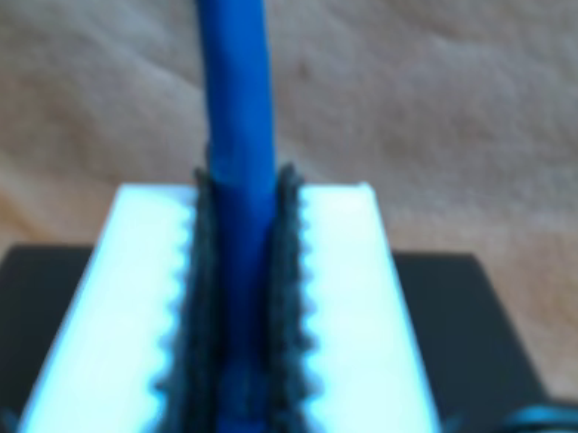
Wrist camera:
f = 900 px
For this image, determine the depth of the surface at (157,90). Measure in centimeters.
10.3 centimeters
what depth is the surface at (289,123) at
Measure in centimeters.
10.3 centimeters
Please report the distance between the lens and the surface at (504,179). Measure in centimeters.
10.2 centimeters
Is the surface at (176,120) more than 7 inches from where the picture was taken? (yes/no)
no
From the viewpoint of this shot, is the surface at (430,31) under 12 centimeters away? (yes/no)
yes
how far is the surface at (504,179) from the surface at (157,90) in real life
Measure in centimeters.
4.1 centimeters
